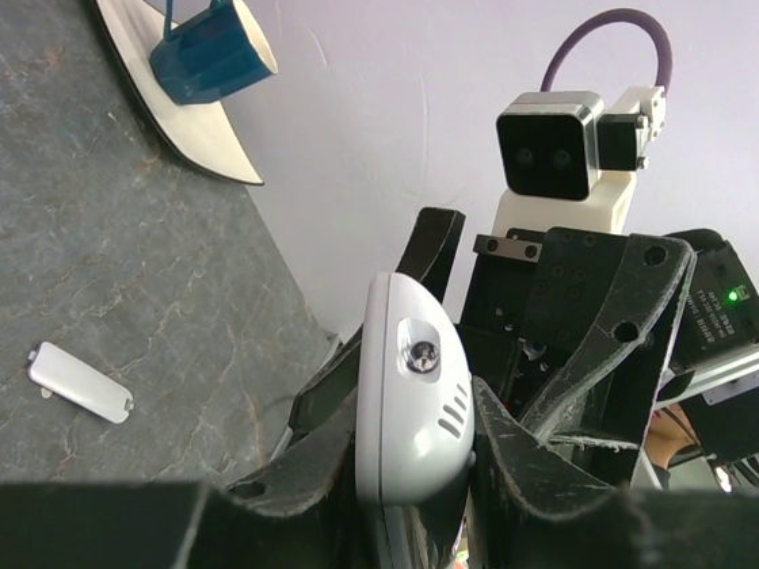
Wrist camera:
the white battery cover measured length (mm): 67
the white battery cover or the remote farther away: white battery cover
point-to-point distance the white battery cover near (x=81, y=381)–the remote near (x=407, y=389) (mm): 298
